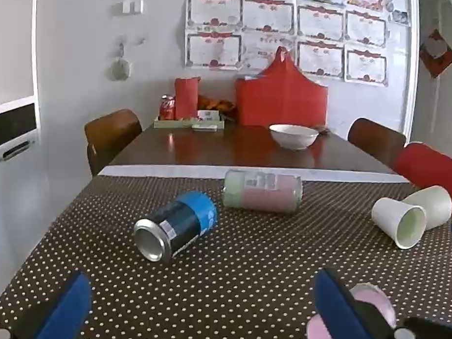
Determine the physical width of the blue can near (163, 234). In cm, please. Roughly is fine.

Best guess: 6 centimeters.

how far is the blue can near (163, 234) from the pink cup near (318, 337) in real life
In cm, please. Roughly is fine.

22 centimeters

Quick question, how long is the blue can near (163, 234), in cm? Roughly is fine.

About 13 centimeters, I think.

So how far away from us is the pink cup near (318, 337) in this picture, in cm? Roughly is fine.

About 24 centimeters from the camera.

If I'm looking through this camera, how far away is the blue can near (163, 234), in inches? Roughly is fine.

15 inches.

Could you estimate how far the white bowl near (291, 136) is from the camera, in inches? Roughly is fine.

The depth is 37 inches.

